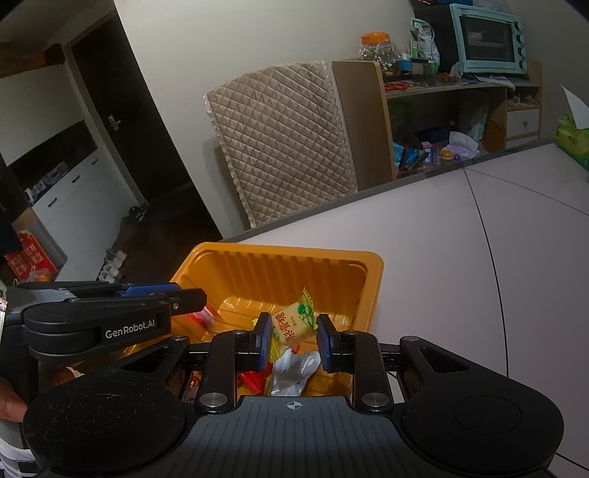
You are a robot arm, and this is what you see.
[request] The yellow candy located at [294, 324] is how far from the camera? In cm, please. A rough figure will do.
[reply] 14 cm
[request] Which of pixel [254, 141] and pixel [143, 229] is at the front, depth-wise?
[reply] pixel [254, 141]
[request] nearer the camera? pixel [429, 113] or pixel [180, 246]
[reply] pixel [429, 113]
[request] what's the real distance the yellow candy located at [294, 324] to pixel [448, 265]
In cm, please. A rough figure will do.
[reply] 22 cm
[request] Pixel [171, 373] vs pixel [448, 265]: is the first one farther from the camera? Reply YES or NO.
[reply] NO
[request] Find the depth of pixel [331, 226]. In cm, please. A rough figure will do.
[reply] 39 cm
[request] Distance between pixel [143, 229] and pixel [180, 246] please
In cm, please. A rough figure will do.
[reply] 77 cm
